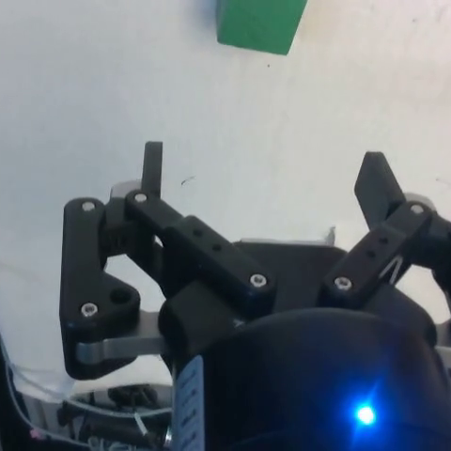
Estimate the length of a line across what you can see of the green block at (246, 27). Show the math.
Real size ≈ 5.3 cm
Edges: (216, 27), (297, 27)
Apparent size = 297 - 216 = 81 px
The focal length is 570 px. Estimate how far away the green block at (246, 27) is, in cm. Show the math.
Distance = focal length * real size / apparent size = 570 * 5.3 / 81 = 37.3 cm
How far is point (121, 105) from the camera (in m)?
0.479
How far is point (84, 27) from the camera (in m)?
0.432
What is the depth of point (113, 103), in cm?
47.8
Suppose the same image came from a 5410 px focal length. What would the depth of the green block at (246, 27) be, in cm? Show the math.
Distance = focal length * real size / apparent size = 5410 * 5.3 / 81 = 354.0 cm
